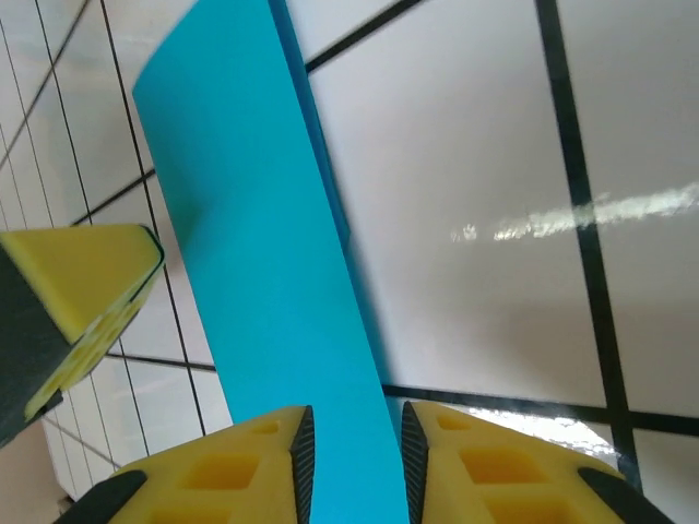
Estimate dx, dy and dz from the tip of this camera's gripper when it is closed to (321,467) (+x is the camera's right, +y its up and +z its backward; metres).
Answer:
(-0.012, -0.041, -0.068)

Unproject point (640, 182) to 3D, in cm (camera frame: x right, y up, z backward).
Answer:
(5.4, 1.5, -7.9)

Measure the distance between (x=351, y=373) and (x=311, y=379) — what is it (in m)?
0.021

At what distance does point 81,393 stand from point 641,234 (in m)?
0.468

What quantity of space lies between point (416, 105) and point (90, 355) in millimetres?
133

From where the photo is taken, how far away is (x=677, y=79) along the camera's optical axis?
72 millimetres

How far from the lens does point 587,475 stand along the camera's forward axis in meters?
0.060

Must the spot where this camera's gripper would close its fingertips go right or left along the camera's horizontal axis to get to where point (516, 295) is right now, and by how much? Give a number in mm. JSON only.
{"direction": "right", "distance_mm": 36}

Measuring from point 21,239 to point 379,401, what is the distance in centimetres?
11.0

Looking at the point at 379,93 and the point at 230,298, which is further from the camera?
the point at 230,298

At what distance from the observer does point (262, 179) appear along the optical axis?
150 mm

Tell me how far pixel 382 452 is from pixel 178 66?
0.543ft

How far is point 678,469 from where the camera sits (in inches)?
3.27

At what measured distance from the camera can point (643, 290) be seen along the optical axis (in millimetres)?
81

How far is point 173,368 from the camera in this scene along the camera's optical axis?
0.798ft

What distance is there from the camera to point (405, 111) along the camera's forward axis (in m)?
0.109

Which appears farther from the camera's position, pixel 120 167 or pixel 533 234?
pixel 120 167

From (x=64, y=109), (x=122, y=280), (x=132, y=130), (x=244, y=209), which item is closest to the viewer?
(x=122, y=280)

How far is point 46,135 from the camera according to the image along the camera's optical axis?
0.325m

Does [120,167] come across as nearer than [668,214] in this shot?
No

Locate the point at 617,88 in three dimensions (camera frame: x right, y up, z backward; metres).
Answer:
(0.049, 0.033, -0.078)

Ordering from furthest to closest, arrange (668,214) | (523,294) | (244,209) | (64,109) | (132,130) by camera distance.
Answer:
(64,109) > (132,130) > (244,209) > (523,294) > (668,214)

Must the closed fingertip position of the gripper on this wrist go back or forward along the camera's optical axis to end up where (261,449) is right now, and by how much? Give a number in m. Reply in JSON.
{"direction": "back", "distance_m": 0.023}

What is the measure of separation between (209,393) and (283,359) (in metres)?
0.077

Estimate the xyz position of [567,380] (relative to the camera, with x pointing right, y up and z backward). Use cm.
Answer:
(4.8, -2.5, -9.4)

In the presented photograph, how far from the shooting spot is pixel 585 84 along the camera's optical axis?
8.2cm

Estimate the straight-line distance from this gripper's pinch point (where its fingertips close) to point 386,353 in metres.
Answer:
0.039
